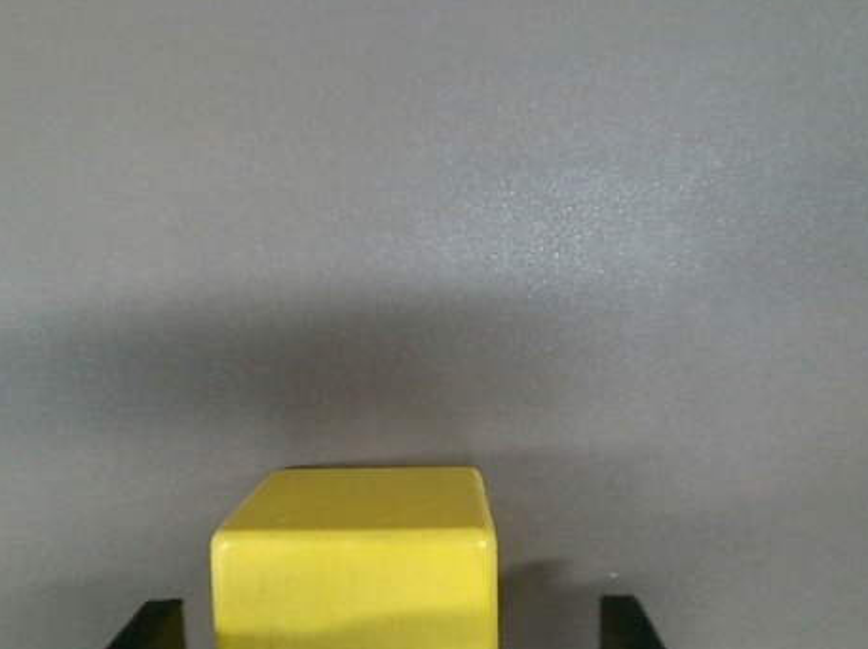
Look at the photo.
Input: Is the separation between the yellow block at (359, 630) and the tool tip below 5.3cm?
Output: yes
